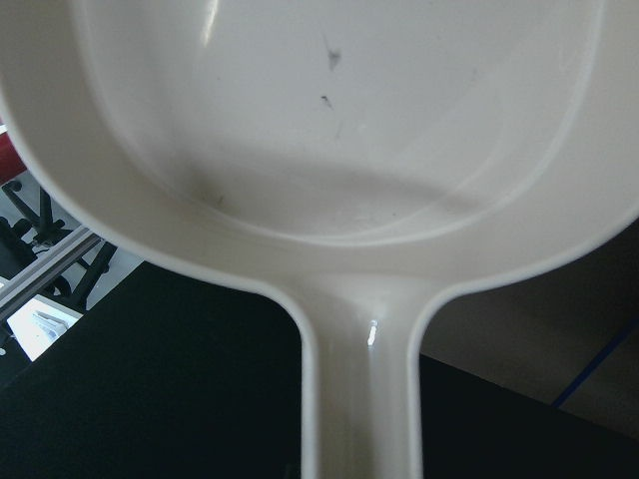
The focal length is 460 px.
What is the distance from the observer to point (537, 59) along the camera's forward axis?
0.163m

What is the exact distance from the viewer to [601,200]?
0.134 m

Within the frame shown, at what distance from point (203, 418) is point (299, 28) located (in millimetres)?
602

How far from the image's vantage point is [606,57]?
0.153m

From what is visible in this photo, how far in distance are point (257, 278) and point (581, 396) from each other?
2.164 feet

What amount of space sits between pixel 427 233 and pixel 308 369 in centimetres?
7.4

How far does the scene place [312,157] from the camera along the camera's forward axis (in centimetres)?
17.5

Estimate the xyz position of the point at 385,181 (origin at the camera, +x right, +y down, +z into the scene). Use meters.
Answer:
(0.025, -0.023, 0.173)

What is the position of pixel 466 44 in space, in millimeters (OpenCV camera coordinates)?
(53, -71, 167)

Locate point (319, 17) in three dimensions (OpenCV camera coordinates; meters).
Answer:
(0.000, -0.082, 0.169)

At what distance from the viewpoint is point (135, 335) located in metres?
0.763

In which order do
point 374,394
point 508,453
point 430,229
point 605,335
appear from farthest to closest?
point 508,453
point 605,335
point 430,229
point 374,394

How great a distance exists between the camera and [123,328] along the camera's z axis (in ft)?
2.542

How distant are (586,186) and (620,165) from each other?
0.034 feet

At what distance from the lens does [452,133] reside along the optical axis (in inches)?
6.70

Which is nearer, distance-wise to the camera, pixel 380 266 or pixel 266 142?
pixel 380 266

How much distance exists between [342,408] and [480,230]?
3.06 inches

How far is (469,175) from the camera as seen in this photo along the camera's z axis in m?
0.169

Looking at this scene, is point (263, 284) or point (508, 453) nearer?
point (263, 284)

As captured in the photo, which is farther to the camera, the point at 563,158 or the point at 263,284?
the point at 563,158

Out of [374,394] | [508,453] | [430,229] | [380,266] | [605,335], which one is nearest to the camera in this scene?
[374,394]

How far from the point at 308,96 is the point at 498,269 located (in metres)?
0.093

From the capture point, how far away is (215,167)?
175 mm
